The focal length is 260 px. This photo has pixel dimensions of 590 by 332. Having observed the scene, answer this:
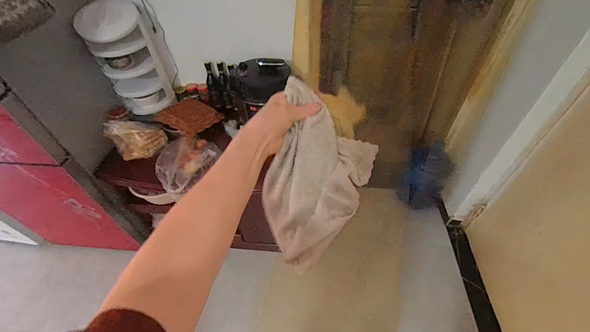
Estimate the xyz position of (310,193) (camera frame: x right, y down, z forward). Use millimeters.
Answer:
(26, 44, 425)

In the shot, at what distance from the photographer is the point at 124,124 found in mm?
1072

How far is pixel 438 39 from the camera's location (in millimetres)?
1607

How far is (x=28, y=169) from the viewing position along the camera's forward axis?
125.5cm

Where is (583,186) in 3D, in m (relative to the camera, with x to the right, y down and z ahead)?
(1.016, 0.072, 0.931)

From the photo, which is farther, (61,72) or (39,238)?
(39,238)

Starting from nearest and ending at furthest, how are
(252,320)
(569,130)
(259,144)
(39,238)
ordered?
(259,144)
(569,130)
(252,320)
(39,238)

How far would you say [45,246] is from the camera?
1532 millimetres

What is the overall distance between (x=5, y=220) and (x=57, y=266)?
39.9 cm

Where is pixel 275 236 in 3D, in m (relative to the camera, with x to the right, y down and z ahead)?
(-0.033, 0.118, 0.444)

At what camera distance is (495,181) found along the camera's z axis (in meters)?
1.27

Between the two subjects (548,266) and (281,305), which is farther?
(281,305)

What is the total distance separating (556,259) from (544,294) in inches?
6.03

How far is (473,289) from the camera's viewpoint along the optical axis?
1352mm

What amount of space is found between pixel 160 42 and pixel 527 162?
170.4cm

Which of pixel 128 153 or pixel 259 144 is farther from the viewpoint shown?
pixel 128 153

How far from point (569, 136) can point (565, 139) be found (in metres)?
0.02

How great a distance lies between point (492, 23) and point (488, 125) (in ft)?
1.50

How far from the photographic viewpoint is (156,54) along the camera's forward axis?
46.69 inches

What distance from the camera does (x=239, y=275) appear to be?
141.1 centimetres

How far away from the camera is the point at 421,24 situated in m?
1.65

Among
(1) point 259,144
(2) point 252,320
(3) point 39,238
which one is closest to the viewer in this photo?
(1) point 259,144

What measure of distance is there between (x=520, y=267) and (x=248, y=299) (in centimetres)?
126.8
